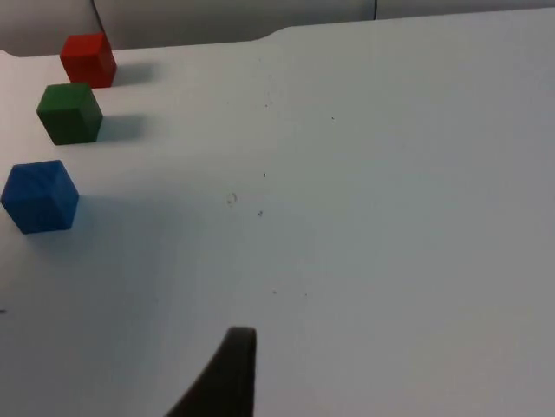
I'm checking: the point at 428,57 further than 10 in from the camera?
yes
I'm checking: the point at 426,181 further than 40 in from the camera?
no
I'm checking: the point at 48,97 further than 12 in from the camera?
yes
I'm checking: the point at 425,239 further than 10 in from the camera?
yes
